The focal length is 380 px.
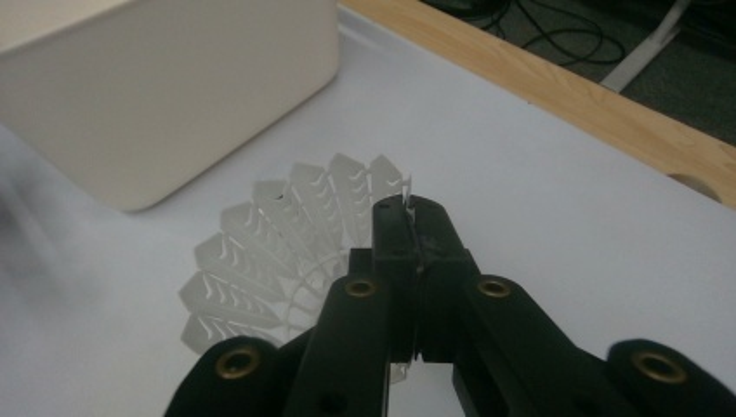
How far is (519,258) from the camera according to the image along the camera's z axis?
273 millimetres

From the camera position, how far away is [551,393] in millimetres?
49

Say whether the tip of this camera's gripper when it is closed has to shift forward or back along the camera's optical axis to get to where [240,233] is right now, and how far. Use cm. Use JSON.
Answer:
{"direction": "forward", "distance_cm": 4.6}

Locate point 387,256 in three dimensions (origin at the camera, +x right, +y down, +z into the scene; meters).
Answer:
(0.004, 0.010, 0.080)

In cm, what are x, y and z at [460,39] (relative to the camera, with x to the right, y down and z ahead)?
(11.1, -20.0, 44.6)

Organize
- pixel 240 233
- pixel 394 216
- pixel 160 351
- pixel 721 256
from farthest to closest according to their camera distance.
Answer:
pixel 721 256 → pixel 160 351 → pixel 240 233 → pixel 394 216

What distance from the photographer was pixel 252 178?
12.32 inches

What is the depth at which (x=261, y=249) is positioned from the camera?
0.161 meters

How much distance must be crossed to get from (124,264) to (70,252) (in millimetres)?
45

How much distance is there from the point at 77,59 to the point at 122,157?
7.0cm

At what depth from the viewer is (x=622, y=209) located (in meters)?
0.294

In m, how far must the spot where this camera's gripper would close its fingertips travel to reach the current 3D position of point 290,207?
0.068

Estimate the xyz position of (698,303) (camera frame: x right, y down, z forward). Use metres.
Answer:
(0.224, 0.065, 0.254)

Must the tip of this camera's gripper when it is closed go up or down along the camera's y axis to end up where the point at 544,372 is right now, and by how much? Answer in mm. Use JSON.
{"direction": "down", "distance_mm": 16}

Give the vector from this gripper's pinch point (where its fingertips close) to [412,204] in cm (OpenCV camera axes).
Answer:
(0.5, -0.8, 0.4)

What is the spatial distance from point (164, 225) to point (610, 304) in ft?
1.076

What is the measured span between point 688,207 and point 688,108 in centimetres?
129.4

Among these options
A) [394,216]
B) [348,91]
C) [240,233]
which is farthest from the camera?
[348,91]

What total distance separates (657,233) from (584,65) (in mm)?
1341

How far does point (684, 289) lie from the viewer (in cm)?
25.9

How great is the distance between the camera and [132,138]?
24.1 centimetres

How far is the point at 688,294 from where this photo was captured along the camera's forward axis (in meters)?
0.257

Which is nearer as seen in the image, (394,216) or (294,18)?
(394,216)

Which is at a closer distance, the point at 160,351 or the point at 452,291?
the point at 452,291

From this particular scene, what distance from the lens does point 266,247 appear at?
161 mm

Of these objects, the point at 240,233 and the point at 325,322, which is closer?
the point at 325,322

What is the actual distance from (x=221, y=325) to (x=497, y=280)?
0.115 meters
